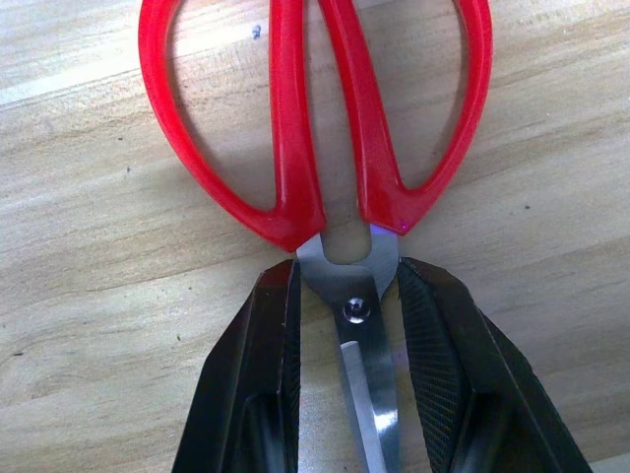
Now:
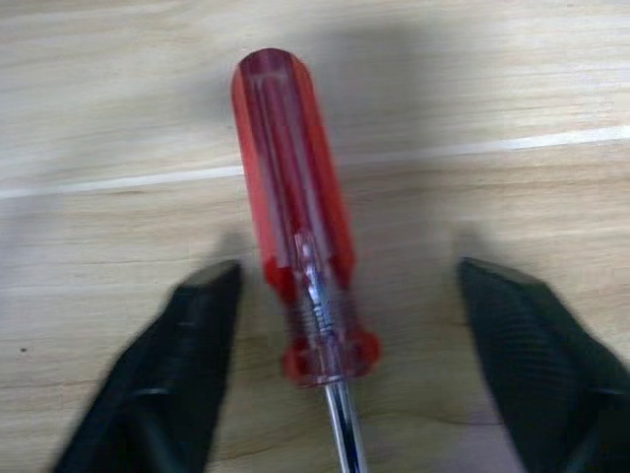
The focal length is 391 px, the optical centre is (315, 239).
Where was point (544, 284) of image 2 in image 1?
on the gripper
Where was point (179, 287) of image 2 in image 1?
on the gripper
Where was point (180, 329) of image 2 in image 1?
on the gripper
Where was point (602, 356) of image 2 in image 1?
on the gripper
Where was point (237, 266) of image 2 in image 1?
on the gripper
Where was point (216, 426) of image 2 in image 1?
on the gripper
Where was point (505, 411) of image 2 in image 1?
on the gripper
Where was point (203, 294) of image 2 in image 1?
on the gripper
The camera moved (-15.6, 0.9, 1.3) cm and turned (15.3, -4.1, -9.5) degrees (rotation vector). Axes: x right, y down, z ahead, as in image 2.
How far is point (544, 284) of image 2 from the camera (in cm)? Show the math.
Same point in image 1: it moves with the camera, so can't triangulate
Depth ≈ 7.8 cm
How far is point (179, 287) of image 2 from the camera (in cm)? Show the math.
Same point in image 1: it moves with the camera, so can't triangulate
Depth ≈ 8.9 cm
